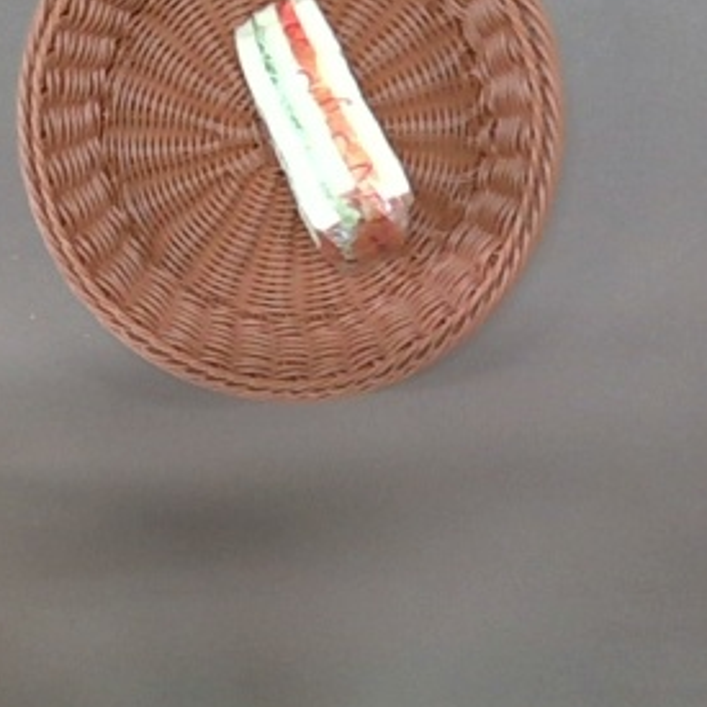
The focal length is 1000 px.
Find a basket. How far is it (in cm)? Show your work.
Location: (168, 214)
Opposite edges: (19, 115), (561, 115)
Apparent size = 561 - 19 = 542 px
True size ≈ 29.2 cm
Depth = focal length × true size / apparent size = 1000 × 29.2 / 542 = 53.9 cm
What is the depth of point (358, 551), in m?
0.66
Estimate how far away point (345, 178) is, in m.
0.48
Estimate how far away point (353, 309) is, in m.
0.60
